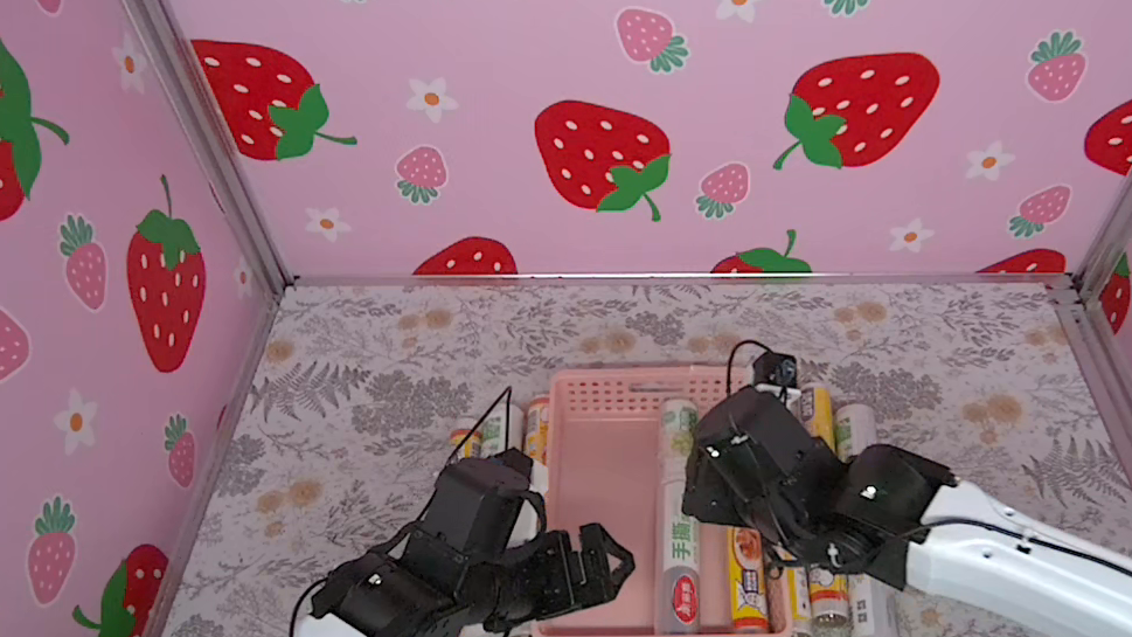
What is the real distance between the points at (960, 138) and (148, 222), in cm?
98.7
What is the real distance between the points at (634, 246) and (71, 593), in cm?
77.9
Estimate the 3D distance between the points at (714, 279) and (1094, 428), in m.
0.54
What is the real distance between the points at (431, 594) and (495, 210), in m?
0.71
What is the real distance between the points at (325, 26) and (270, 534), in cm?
58.3
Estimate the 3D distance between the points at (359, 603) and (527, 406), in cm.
51.1
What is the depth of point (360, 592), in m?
0.56
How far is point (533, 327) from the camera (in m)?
1.19
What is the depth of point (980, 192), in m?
1.16
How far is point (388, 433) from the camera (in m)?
1.08
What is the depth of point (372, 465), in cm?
104.3
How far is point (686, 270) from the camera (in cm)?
127.3
